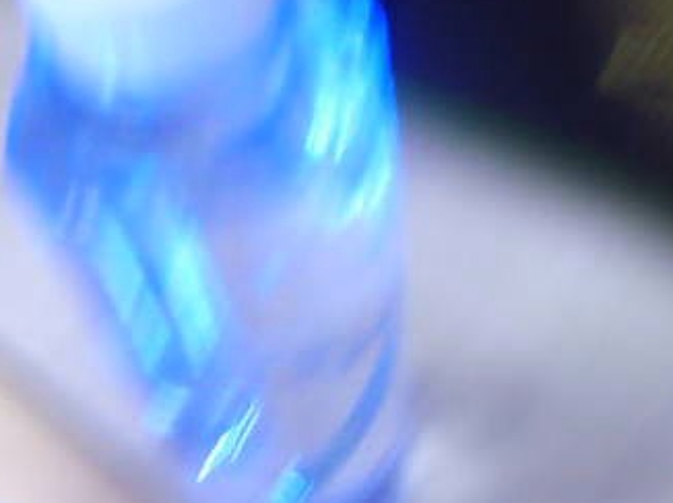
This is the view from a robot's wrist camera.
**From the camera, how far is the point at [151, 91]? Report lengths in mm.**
112 millimeters

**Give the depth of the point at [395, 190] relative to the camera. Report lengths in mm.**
314 millimeters

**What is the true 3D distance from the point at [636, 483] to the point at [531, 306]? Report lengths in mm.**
60 millimeters

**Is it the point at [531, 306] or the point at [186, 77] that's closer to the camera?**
the point at [186, 77]

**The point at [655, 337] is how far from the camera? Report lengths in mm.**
277 millimeters

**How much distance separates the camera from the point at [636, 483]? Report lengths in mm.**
253 millimeters

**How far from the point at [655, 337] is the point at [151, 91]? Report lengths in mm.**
206 millimeters

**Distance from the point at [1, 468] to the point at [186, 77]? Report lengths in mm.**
194 millimeters

